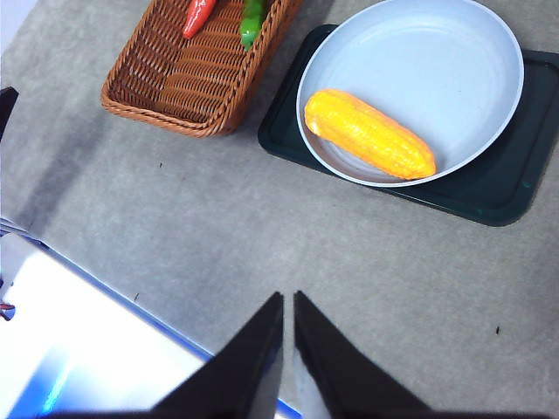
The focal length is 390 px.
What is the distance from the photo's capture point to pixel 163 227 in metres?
0.45

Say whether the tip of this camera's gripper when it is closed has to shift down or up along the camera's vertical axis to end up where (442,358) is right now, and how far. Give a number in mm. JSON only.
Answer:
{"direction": "down", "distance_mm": 85}

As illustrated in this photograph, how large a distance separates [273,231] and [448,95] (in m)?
0.21

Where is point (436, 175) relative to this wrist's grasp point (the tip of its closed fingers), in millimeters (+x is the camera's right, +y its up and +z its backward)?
(120, 56, -196)

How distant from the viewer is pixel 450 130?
35.1 centimetres

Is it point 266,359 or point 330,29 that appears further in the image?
point 330,29

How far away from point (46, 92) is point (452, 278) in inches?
25.20

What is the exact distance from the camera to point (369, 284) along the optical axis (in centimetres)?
33.9

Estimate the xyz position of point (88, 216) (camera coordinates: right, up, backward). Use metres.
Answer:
(-0.248, -0.010, -0.496)

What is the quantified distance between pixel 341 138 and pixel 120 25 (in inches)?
17.80

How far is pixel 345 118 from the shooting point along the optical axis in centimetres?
34.3

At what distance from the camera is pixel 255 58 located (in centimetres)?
39.9

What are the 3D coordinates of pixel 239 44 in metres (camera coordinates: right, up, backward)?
(-0.056, 0.198, -0.475)

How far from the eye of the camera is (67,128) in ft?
1.87

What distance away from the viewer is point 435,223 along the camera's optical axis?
334 millimetres

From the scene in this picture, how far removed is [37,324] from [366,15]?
19.79 inches

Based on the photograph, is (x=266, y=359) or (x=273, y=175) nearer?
(x=266, y=359)

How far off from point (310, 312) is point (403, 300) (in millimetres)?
244

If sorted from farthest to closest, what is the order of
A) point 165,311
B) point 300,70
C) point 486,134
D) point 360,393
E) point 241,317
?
point 300,70, point 165,311, point 241,317, point 486,134, point 360,393

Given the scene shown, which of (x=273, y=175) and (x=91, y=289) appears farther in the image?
(x=91, y=289)

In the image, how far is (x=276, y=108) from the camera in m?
0.43

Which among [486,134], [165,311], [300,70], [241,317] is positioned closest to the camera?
[486,134]

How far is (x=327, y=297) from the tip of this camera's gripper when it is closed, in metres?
0.23

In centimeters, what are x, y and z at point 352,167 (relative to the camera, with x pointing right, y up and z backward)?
(6.1, 3.8, -36.4)

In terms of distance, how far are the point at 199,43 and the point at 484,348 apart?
459mm

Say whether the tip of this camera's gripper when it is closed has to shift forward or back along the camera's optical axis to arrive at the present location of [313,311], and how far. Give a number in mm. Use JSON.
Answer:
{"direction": "back", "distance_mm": 20}

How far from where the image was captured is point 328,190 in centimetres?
38.3
